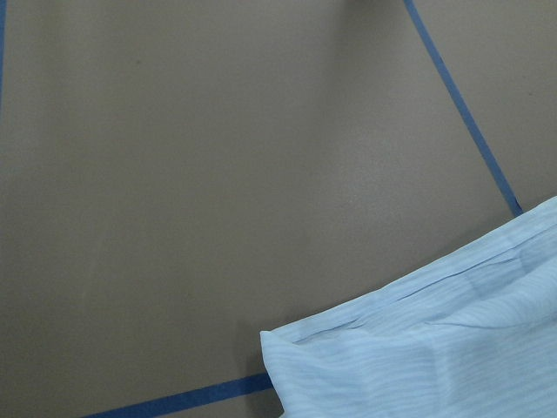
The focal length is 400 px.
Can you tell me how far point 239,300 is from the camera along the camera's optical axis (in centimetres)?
28.2

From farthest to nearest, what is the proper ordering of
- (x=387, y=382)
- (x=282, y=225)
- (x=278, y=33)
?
(x=278, y=33)
(x=282, y=225)
(x=387, y=382)

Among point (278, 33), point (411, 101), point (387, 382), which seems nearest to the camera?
point (387, 382)

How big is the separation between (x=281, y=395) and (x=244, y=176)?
0.16 metres

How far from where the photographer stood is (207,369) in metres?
0.26

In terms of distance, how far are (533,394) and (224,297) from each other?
21.4 cm

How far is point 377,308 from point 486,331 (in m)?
0.08

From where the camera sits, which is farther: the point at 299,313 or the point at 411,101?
the point at 411,101

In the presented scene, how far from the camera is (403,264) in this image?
0.30 meters

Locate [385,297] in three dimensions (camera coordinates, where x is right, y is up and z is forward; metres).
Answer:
(0.075, -0.060, 0.284)

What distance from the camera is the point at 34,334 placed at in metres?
0.26

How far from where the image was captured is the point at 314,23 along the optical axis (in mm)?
399

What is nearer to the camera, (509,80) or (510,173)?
(510,173)

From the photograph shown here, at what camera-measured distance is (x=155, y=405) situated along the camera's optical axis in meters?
0.25

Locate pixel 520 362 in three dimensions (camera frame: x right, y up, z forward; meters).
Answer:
(0.163, -0.102, 0.271)

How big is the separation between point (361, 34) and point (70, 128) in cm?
28.1

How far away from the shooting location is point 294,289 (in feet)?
0.94

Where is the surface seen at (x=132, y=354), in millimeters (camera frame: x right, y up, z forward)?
(-95, -93, 263)

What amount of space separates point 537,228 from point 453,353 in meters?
0.13

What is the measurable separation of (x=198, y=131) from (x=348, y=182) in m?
0.13

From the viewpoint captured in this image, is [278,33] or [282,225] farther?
[278,33]

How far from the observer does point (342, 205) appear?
318 mm

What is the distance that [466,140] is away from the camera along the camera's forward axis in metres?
0.35
